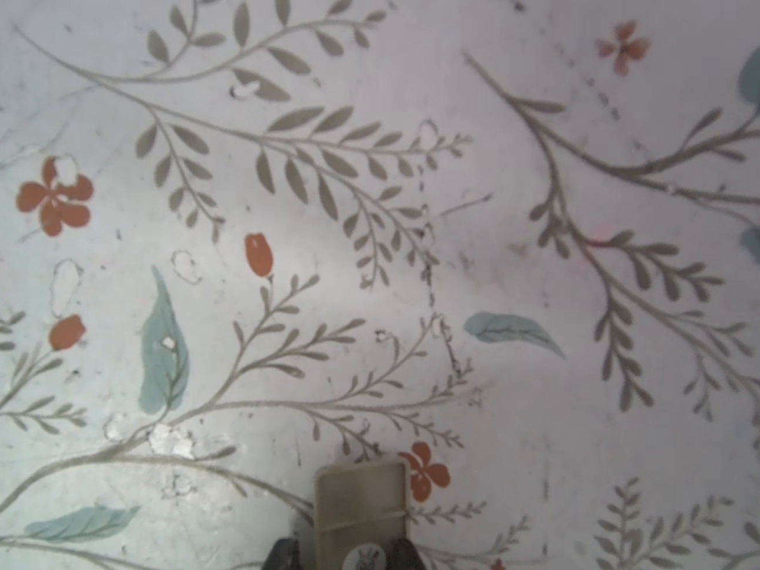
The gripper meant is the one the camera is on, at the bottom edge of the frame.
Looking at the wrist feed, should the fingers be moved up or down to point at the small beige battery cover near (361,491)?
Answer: Up
